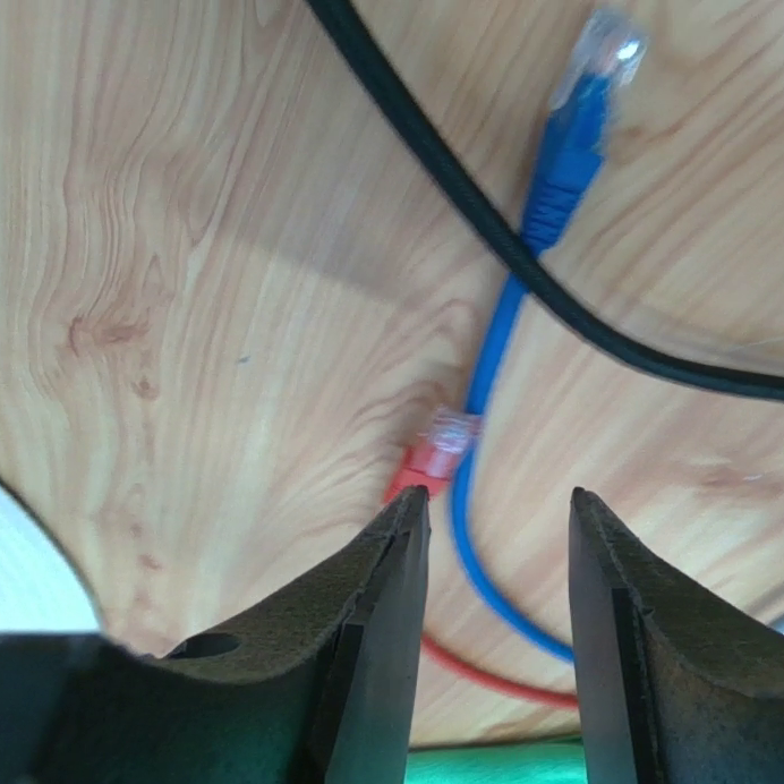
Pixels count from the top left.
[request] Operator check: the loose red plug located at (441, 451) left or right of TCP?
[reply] Left
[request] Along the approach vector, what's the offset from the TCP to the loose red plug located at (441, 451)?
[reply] 1.7 in
